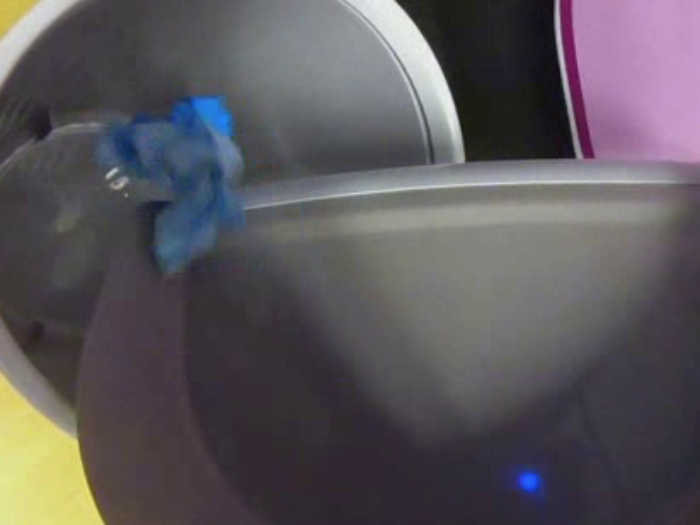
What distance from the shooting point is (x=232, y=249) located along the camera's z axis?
0.171 meters

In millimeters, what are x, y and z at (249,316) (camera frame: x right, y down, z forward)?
(-30, 17, 165)

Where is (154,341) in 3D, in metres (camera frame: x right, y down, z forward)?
(-0.057, 0.022, 0.156)

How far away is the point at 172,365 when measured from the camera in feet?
0.519

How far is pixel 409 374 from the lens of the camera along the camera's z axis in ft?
0.500

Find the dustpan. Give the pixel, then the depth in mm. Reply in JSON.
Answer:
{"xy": [464, 438], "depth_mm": 144}

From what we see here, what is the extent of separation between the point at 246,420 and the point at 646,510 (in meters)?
0.117

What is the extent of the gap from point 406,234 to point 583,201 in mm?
51

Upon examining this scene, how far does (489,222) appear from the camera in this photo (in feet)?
0.508

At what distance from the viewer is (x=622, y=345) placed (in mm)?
141

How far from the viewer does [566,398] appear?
0.463 ft

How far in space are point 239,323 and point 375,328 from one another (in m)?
0.041

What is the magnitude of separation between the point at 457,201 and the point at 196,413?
10.1cm

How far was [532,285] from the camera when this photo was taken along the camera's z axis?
150mm

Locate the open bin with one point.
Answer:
(227, 46)

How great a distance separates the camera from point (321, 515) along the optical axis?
0.455 feet
